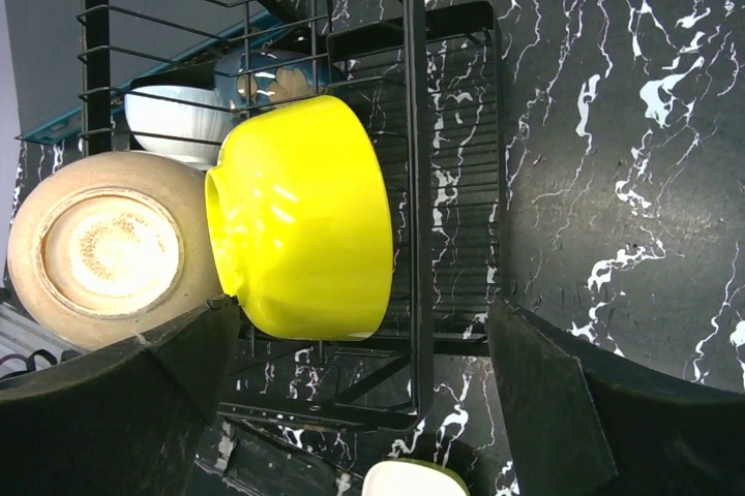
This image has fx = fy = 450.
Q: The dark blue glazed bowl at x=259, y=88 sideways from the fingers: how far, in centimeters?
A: 9.2 cm to the left
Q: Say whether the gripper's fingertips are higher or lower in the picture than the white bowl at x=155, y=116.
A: Lower
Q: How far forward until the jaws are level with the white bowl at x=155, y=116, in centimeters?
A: About 29.5 cm
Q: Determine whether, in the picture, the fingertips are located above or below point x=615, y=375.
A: Above
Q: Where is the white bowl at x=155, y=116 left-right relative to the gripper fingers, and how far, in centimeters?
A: 20.7 cm to the left
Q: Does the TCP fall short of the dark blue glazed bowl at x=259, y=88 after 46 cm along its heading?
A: No
